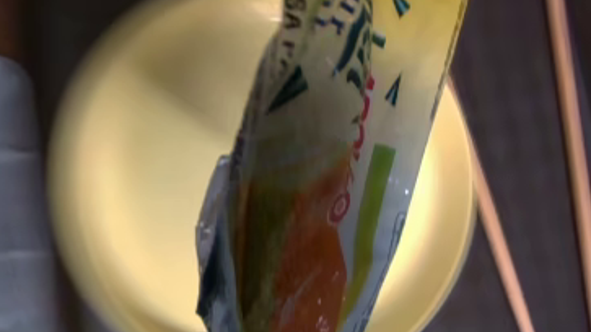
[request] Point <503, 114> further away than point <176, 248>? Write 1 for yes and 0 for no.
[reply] 1
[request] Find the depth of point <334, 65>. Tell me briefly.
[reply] Relative to the camera, point <334, 65> sits at a depth of 10.6 cm.
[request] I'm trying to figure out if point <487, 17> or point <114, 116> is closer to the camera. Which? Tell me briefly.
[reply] Of point <114, 116> and point <487, 17>, the one nearer the lens is point <114, 116>.
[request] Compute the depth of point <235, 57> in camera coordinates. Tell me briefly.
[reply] In camera coordinates, point <235, 57> has a depth of 25.4 cm.
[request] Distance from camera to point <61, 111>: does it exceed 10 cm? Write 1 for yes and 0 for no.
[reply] 1
